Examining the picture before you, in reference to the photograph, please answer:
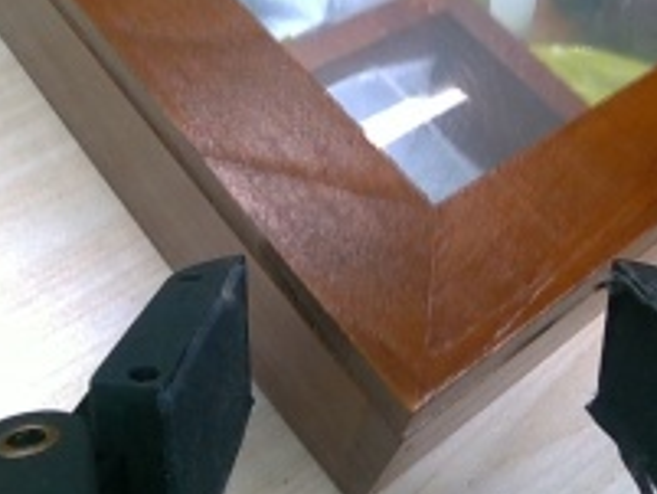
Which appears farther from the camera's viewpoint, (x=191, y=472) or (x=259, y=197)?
(x=259, y=197)

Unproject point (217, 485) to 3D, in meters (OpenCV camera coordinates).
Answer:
(-0.013, 0.028, 0.084)

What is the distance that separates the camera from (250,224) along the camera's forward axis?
10.3 centimetres

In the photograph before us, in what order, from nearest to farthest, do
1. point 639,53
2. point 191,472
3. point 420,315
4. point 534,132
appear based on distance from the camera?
point 191,472 < point 420,315 < point 534,132 < point 639,53

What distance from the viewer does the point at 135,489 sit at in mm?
71

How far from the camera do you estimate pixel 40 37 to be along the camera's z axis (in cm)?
15.4

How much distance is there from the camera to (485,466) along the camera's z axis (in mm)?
146

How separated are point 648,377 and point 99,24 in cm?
9.8

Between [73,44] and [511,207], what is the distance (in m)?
0.085

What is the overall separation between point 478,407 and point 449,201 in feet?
0.174

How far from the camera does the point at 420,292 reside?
9.8 centimetres

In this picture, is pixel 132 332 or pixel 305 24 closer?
pixel 132 332

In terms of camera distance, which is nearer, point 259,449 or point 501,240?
point 501,240

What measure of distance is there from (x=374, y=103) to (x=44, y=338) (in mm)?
85

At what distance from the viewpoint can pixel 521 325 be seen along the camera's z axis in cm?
9.8

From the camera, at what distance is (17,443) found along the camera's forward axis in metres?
0.068

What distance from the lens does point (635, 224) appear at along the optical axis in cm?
10.8

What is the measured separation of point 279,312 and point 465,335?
0.026m

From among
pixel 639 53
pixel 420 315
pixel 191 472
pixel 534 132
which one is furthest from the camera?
pixel 639 53

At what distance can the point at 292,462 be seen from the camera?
0.469 feet

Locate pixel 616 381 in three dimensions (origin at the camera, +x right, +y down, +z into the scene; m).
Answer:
(0.038, 0.018, 0.091)

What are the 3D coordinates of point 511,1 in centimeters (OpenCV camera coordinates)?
(4.2, -5.6, 16.2)

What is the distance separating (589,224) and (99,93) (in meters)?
0.091
